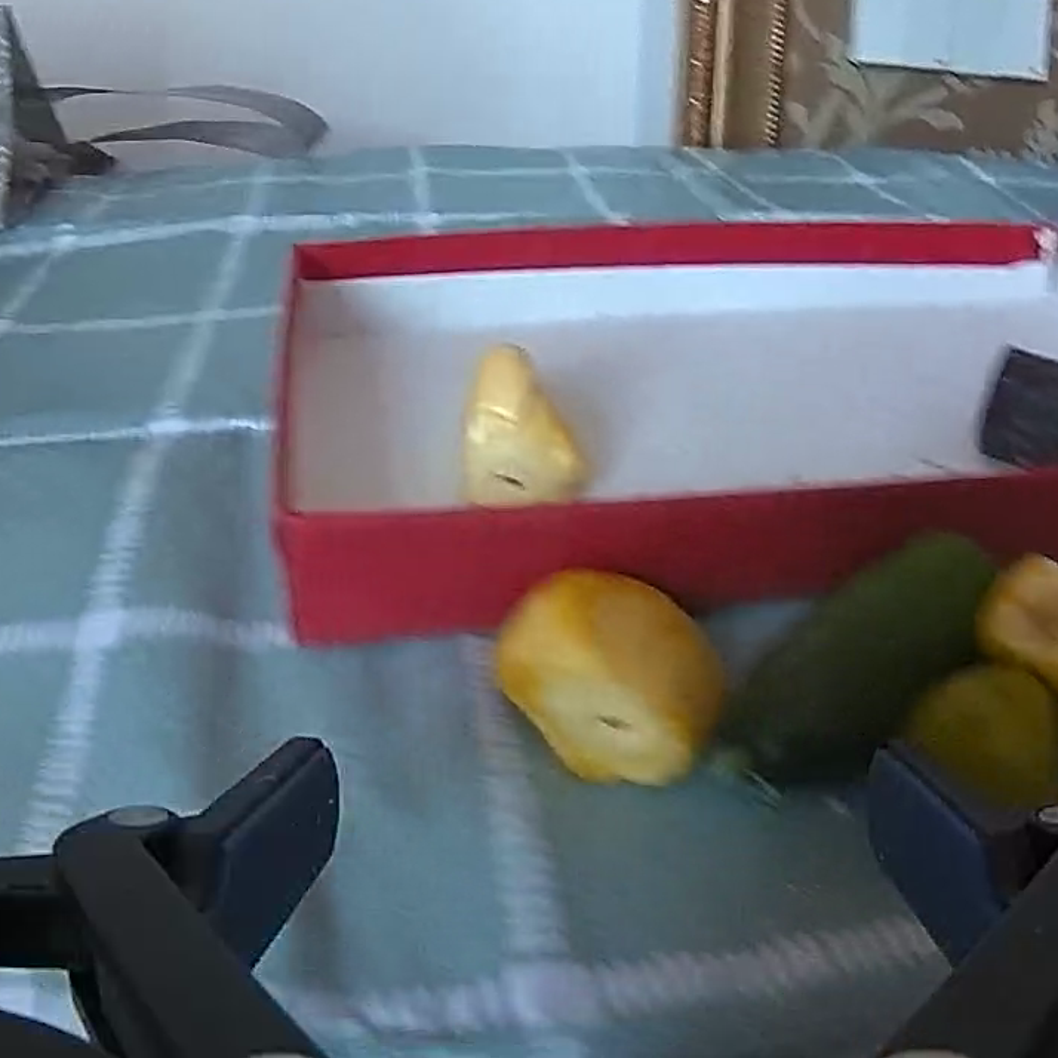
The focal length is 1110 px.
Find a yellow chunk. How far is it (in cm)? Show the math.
Location: (609, 674)
Edge pixels: (527, 592), (697, 762)
Size in the image = √((697 − 527)² + (762 − 592)²) = 240 px
Physical size ≈ 4.6 cm
Distance = focal length × physical size ÷ size in the image = 1110 × 4.6 ÷ 240 = 21.3 cm
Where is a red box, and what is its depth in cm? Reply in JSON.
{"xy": [766, 543], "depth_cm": 24.8}
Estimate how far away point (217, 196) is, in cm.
56.8
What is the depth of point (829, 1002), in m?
0.162
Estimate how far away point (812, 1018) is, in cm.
15.9
